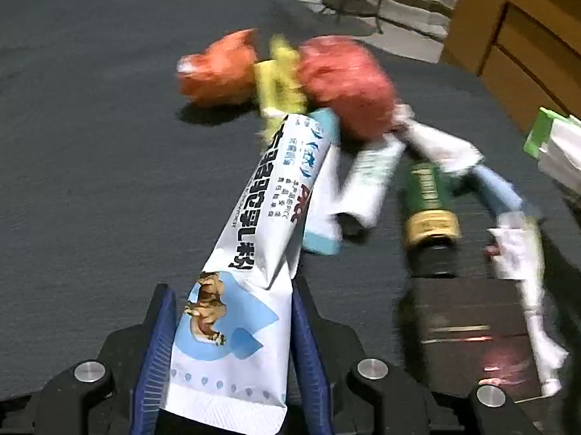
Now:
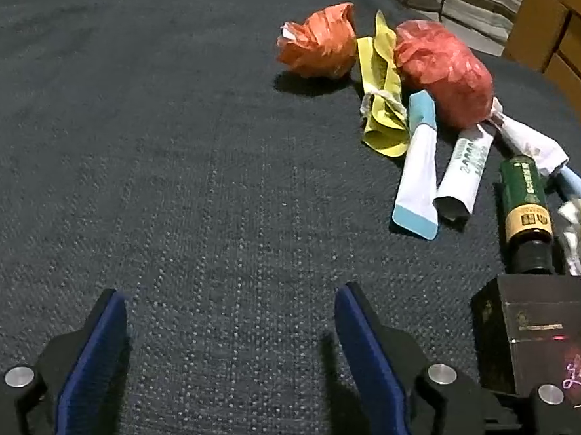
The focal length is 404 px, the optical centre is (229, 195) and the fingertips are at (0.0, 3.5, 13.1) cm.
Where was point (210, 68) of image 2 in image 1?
[129, 101]
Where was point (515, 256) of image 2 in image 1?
[418, 263]
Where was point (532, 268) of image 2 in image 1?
[436, 273]
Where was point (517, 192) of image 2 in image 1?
[414, 199]
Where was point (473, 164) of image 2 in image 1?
[376, 175]
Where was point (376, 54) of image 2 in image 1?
[276, 77]
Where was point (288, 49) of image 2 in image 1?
[188, 81]
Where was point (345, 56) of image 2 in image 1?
[244, 82]
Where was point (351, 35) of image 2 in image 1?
[251, 60]
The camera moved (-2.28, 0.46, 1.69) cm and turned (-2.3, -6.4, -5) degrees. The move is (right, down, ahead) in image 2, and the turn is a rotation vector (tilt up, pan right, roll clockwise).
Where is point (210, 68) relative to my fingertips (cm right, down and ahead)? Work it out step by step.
Match in image 1: (129, 101)
Lens distortion: too large to triangulate
Depth ≈ 23.5 cm
Right of the camera ≈ -1.1 cm
Down from the camera ≈ -7.7 cm
Offset = (right, down, depth) − fingertips = (-1.1, -7.7, 23.5) − (0.0, 3.5, 13.1) = (-1.1, -11.2, 10.4) cm
Between the fingers? no
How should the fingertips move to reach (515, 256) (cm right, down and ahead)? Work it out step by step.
Match in image 1: (418, 263)
Lens distortion: too large to triangulate
Depth ≈ 13.8 cm
Right of the camera ≈ 12.1 cm
Down from the camera ≈ 2.6 cm
Offset = (right, down, depth) − fingertips = (12.1, 2.6, 13.8) − (0.0, 3.5, 13.1) = (12.1, -0.9, 0.7) cm
Between the fingers? no
